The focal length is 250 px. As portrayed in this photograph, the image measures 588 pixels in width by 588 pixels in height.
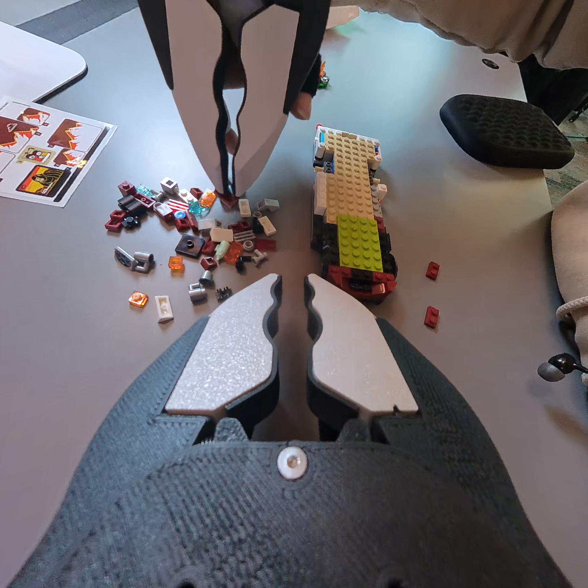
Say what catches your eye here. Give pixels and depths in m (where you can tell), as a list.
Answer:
- sticker sheet [47, 152]: 0.191 m
- small dark-red plastic brick [229, 201]

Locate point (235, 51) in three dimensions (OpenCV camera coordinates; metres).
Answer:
(-0.035, -0.143, 0.146)

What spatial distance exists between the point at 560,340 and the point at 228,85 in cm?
32.6

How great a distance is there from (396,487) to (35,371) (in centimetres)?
17.7

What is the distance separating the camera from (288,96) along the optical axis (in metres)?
0.134

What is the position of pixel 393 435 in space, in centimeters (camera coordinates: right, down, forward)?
(2.4, 3.3, 5.8)

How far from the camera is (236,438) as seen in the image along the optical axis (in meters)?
0.057

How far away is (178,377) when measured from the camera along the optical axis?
7.1 cm

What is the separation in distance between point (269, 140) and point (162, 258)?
105mm

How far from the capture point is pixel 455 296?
0.208m

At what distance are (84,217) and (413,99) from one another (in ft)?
1.380

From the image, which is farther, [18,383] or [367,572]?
[18,383]

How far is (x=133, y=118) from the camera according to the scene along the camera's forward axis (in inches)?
8.89

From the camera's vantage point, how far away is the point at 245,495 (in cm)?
4.5

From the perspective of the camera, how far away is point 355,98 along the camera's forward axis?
317 millimetres

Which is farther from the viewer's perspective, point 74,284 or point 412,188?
point 412,188

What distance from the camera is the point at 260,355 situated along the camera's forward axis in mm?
79

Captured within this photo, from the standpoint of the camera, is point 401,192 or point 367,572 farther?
point 401,192
